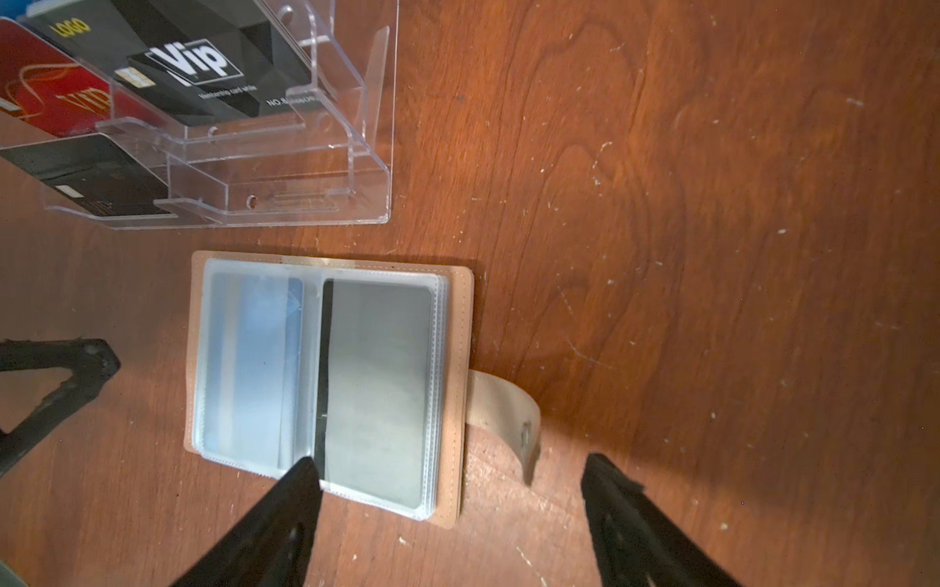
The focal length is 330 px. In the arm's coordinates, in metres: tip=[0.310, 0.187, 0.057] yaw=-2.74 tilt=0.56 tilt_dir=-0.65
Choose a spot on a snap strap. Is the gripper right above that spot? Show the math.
Snap strap: pixel (503, 406)
Going straight down, the gripper lands at: (480, 413)
Error right in the picture ≈ 0.009 m
Error up in the picture ≈ 0.004 m
Picture right, in the arm's axes = (cos(yaw), sin(yaw)) = (cos(-2.74), sin(-2.74)) = (-0.920, -0.391)
Picture up, in the arm's axes = (-sin(yaw), cos(yaw)) = (0.391, -0.920)
Move = error right * picture right + error up * picture up = 0.009 * (-0.920, -0.391) + 0.004 * (0.391, -0.920) = (-0.007, -0.007) m
New position = tip + move = (0.310, 0.187) + (-0.007, -0.007) = (0.303, 0.180) m
Distance to move = sqrt((-0.007)^2 + (-0.007)^2) = 0.010 m
Lined up (within 0.02 m)? 0.010 < 0.02, so yes
